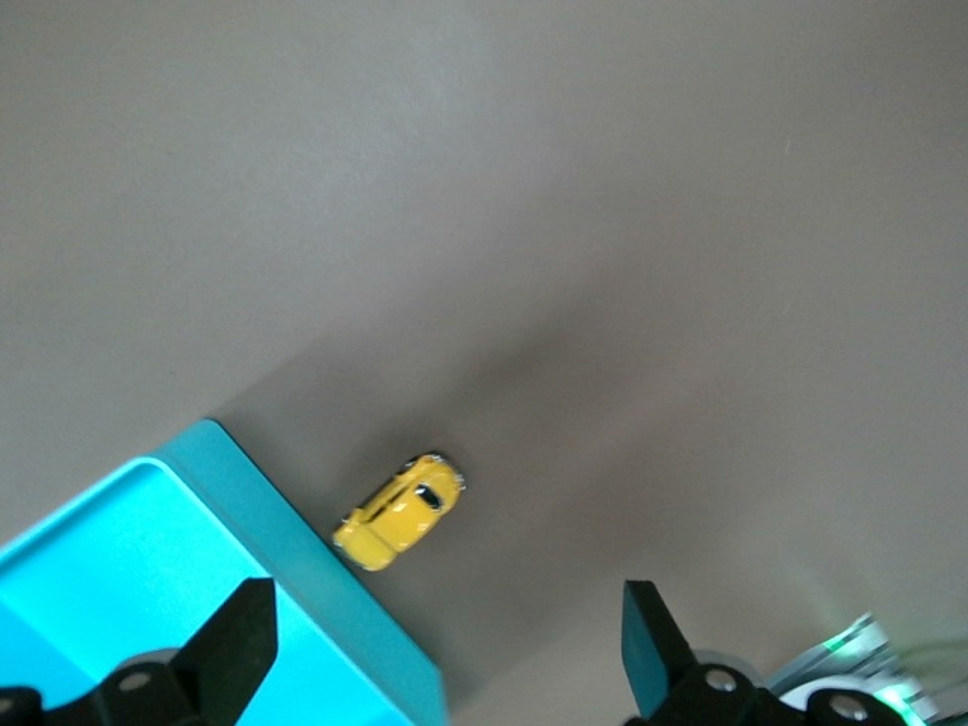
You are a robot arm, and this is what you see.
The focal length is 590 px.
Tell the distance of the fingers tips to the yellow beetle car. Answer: 27.5 centimeters
